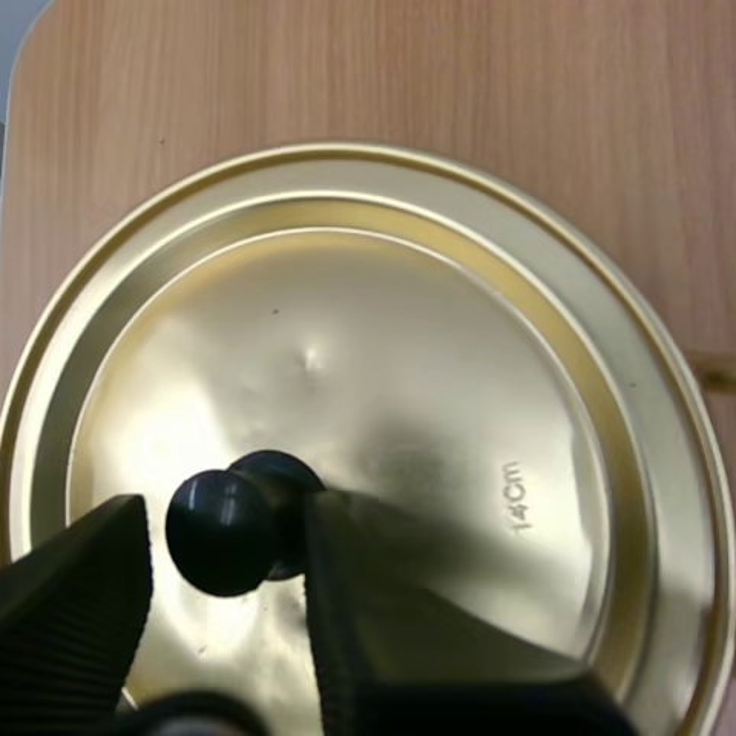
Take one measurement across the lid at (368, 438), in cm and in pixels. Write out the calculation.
Actual size ~ 16.1 cm
Edges: (0, 438), (712, 438)
Size in pixels = 712 - 0 = 712 px
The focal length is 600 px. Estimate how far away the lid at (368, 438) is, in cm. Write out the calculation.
Distance = focal length * actual size / size in pixels = 600 * 16.1 / 712 = 13.6 cm
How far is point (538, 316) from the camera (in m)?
0.122
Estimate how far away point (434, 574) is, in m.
0.128
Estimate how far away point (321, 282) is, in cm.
14.0
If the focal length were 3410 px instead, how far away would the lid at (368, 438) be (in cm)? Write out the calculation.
Distance = focal length * actual size / size in pixels = 3410 * 16.1 / 712 = 77.1 cm
